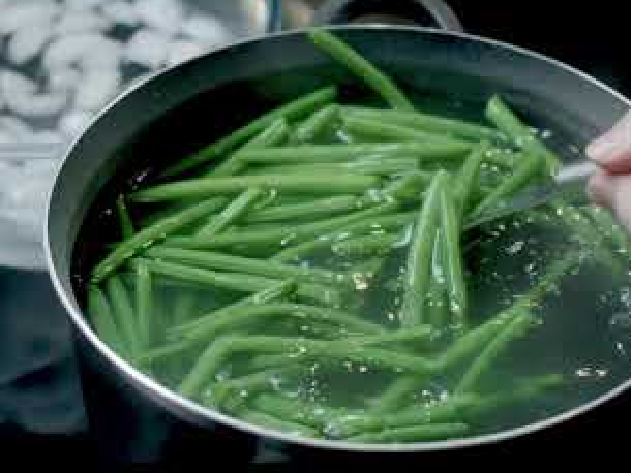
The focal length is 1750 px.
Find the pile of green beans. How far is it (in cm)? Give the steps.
Pixel: (334, 263)
Edge pixels: (85, 300), (615, 226)
Size in the image = √((615 - 85)² + (300 - 226)²) = 535 px
Physical size ≈ 19.9 cm
Distance = focal length · physical size / size in the image = 1750 · 19.9 / 535 = 65.1 cm
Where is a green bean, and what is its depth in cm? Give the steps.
Pixel: (319, 352)
Edge pixels: (212, 345), (431, 364)
Size in the image = √((431 - 212)² + (364 - 345)²) = 220 px
Physical size ≈ 7.8 cm
Distance = focal length · physical size / size in the image = 1750 · 7.8 / 220 = 62.0 cm
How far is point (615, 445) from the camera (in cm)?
55.3
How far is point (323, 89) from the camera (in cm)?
70.7
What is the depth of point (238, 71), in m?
0.693
